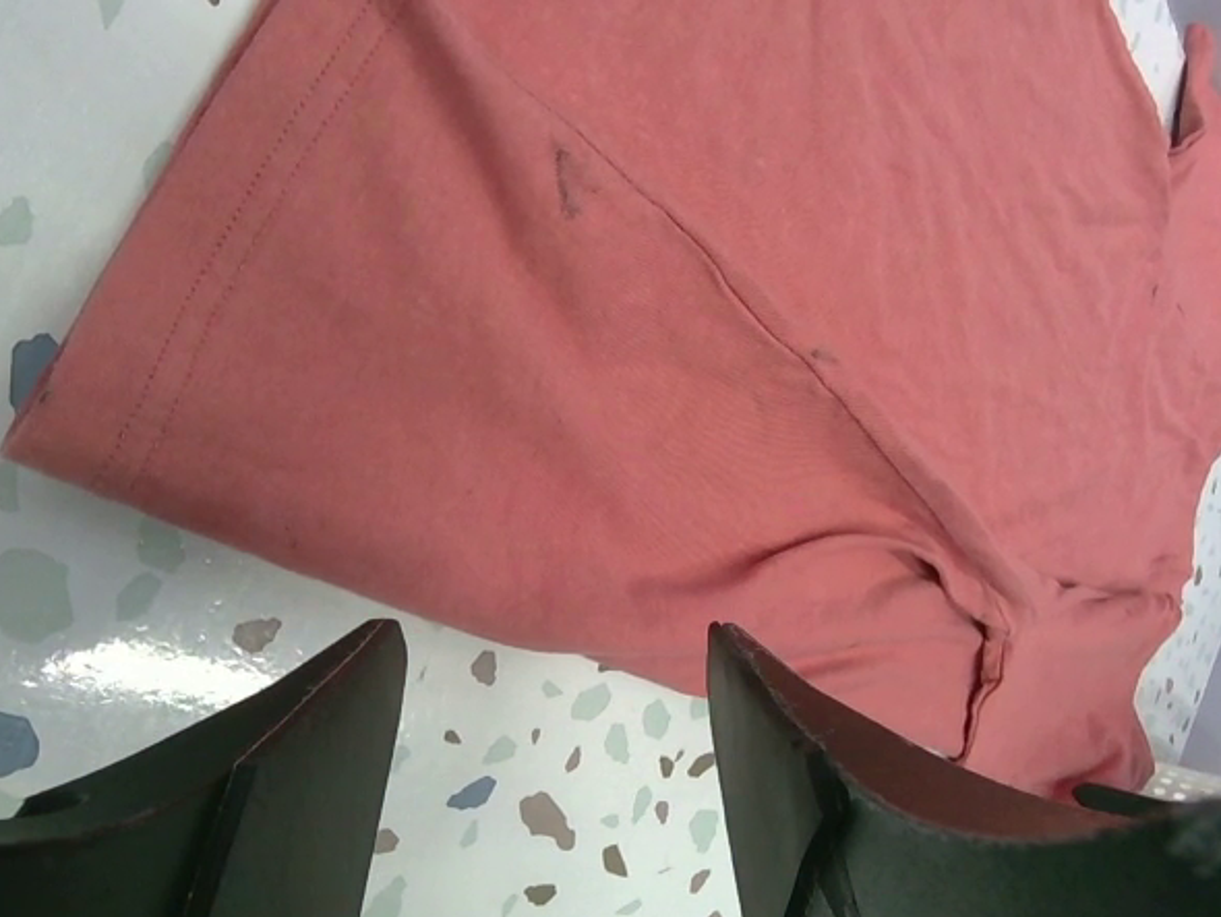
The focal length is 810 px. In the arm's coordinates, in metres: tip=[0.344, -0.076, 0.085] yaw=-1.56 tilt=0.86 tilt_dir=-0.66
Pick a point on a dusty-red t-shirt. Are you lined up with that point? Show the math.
Dusty-red t-shirt: pixel (599, 330)
Spot straight below the gripper: (393, 551)
Gap right in the image ≈ 0.066 m
Gap up in the image ≈ 0.055 m
Image right, in the arm's axes = (cos(yaw), sin(yaw)) = (cos(-1.56), sin(-1.56)) = (0.011, -1.000)
Image up, in the arm's axes = (-sin(yaw), cos(yaw)) = (1.000, 0.011)
Move = gap right × image right + gap up × image up = 0.066 × (0.011, -1.000) + 0.055 × (1.000, 0.011) = (0.056, -0.065) m
Target = tip + move = (0.344, -0.076) + (0.056, -0.065) = (0.400, -0.141) m
Distance to move = √(0.056² + (-0.065)²) = 0.086 m
Lined up (within 0.02 m)? 0.086 ≥ 0.02, so no
